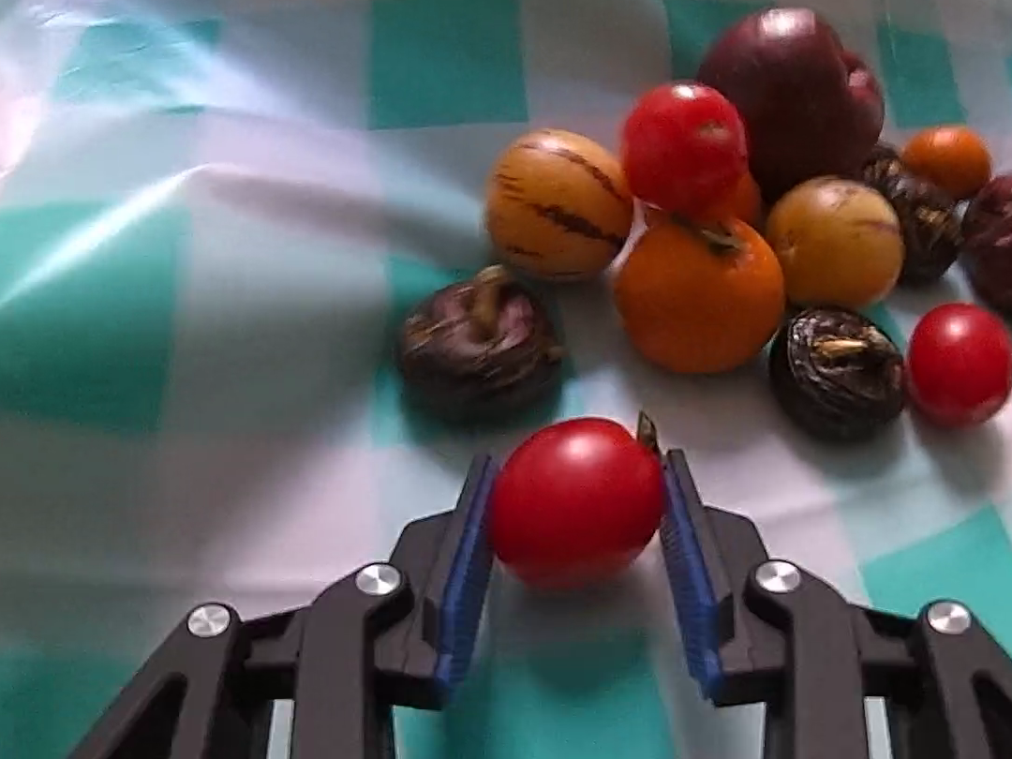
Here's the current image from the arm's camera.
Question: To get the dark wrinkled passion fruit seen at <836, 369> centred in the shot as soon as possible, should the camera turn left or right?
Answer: right

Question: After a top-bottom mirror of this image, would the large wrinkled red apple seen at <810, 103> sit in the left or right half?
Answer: right

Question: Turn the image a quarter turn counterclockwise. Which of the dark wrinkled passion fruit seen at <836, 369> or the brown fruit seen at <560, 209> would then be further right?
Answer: the dark wrinkled passion fruit

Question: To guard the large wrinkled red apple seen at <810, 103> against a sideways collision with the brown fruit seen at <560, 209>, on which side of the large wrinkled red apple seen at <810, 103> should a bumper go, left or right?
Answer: left

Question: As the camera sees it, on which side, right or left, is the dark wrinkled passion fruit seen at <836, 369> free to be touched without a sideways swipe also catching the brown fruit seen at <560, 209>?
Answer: right

